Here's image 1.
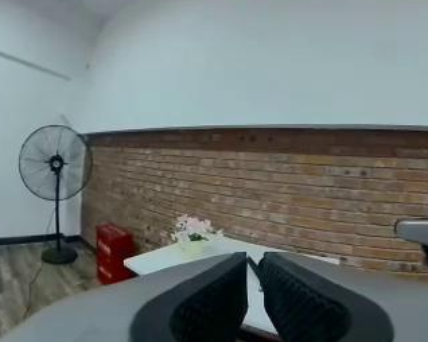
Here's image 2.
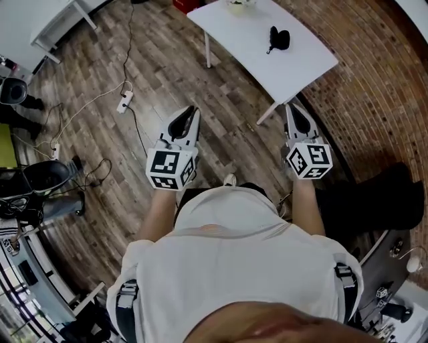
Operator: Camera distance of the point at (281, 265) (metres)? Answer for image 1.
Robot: 0.091m
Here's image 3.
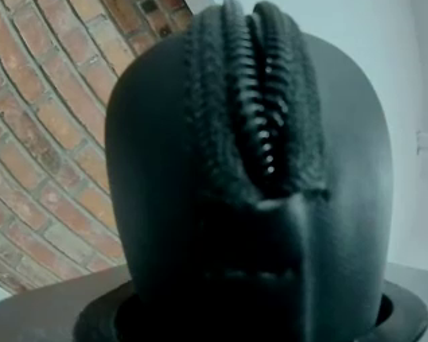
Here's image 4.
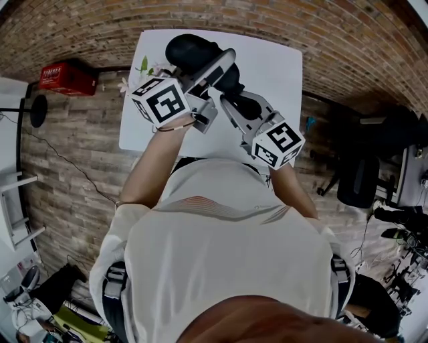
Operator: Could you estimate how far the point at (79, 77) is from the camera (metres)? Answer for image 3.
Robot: 0.353m
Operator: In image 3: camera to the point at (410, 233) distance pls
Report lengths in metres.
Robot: 1.822m
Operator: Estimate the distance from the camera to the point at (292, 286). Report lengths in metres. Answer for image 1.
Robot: 0.081m
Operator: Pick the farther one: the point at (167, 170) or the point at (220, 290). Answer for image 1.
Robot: the point at (167, 170)
